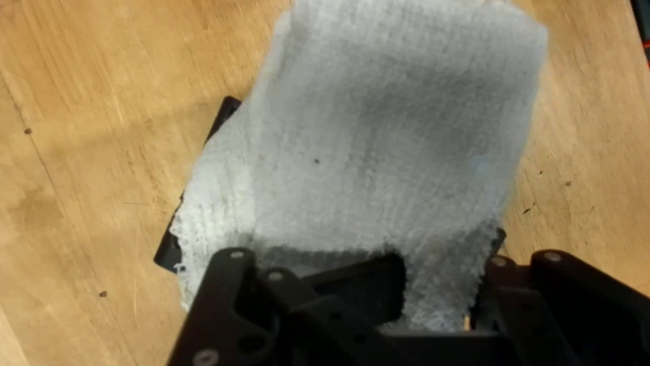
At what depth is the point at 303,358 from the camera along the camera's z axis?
0.313 feet

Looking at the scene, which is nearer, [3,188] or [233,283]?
[233,283]

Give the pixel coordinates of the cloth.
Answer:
(366, 137)

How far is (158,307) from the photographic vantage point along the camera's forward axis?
31.2 centimetres

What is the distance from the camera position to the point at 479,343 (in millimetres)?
90

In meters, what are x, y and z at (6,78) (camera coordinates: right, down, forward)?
(-0.238, -0.078, 0.298)

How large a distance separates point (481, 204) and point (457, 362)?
0.185 feet

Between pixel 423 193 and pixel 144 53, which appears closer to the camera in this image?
pixel 423 193

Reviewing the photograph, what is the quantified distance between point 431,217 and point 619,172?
25.8 centimetres

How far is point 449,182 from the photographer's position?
0.429 ft

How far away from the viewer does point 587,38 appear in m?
0.295

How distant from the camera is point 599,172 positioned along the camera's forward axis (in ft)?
0.996

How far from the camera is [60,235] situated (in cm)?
30.8

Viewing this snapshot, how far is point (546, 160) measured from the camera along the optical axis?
303 millimetres

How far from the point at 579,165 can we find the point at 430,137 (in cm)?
23.2

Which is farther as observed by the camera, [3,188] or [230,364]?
[3,188]

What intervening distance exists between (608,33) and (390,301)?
1.010 ft

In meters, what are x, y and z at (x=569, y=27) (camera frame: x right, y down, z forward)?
(0.180, -0.114, 0.294)
